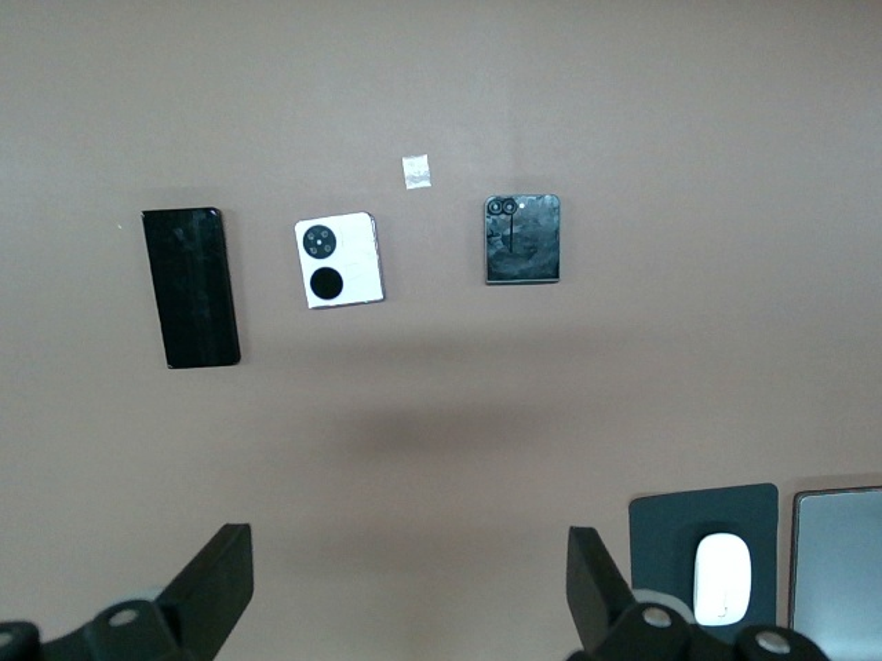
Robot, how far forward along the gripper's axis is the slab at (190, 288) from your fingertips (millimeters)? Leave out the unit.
363
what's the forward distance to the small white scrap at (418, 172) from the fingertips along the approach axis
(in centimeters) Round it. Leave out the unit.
36
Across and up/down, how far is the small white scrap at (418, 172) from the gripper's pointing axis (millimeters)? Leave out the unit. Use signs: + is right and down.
[-16, -188]
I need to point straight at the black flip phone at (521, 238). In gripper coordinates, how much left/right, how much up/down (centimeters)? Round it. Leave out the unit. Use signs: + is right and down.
[8, -12]
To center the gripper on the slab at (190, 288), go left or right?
left
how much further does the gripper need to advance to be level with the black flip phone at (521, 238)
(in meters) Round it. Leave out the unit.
0.36
